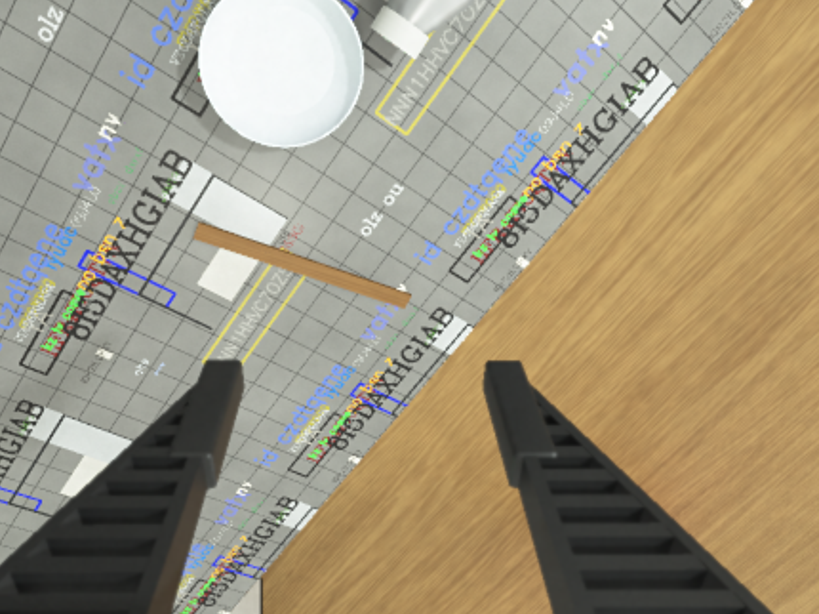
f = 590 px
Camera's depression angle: 57 degrees
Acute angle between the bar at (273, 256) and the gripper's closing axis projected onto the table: 24 degrees
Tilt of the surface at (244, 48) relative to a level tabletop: 0 degrees
